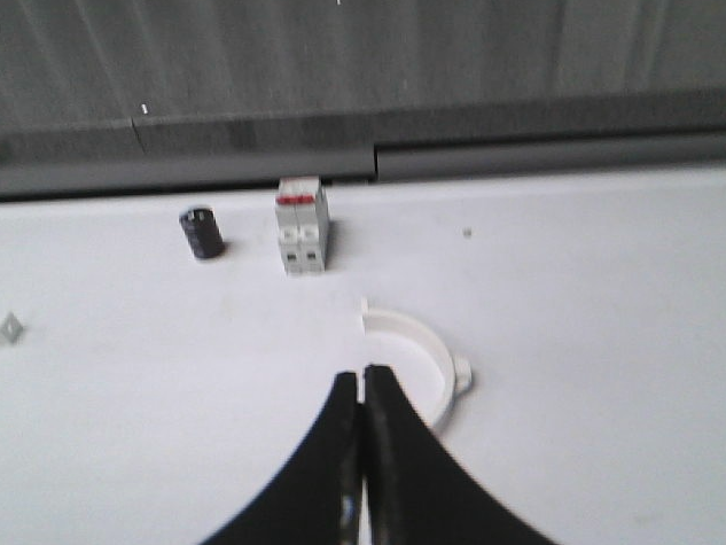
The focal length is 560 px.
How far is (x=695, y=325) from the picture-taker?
0.43 metres

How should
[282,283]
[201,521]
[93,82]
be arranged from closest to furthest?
[201,521], [282,283], [93,82]

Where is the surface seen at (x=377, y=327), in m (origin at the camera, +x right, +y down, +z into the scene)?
(0.012, 0.043, 0.443)

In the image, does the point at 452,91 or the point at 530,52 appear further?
the point at 530,52

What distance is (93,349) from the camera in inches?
18.03

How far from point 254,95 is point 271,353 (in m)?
0.27

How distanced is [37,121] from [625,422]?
574 millimetres

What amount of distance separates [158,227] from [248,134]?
0.13m

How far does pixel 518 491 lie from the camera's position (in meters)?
0.35

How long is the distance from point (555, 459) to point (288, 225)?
0.888 feet

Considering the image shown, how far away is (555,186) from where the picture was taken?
1.851ft

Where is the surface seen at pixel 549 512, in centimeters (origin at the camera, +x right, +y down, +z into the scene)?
(11.0, 14.0, 33.8)

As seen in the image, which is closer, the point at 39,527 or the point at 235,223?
the point at 39,527

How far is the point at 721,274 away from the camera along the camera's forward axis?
46.2cm

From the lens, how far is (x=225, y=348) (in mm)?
447

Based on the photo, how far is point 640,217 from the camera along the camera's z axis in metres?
0.52

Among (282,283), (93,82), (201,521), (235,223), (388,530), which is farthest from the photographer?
(93,82)

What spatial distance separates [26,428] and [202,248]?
194 mm

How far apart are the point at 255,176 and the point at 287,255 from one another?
0.15 m

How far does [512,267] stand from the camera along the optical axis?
0.49m

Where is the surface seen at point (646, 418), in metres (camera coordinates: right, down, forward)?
(0.185, 0.095, 0.377)

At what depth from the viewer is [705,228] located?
503 mm

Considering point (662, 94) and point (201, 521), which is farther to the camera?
point (662, 94)
